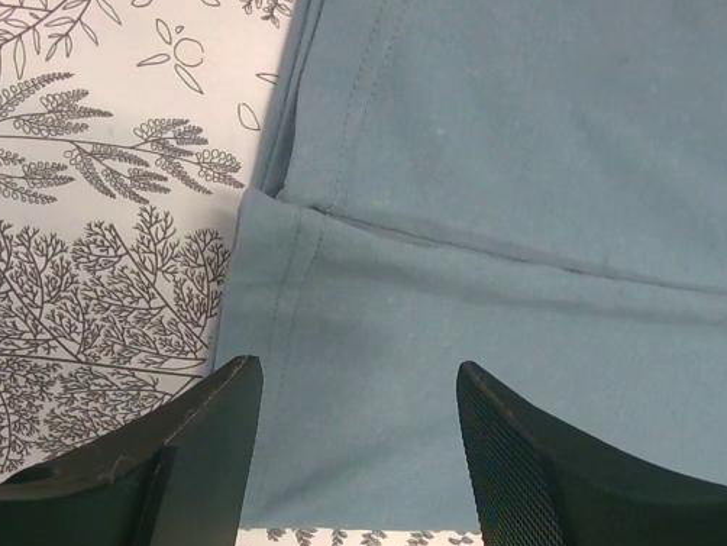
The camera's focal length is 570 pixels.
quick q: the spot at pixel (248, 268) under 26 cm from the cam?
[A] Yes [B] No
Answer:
A
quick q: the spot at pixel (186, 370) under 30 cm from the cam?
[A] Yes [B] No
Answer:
A
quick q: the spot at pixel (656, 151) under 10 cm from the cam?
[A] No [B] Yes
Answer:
A
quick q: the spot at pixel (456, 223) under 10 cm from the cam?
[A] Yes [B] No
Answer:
B
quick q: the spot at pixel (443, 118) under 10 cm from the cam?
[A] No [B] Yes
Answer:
A
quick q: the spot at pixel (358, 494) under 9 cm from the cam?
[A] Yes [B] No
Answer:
B
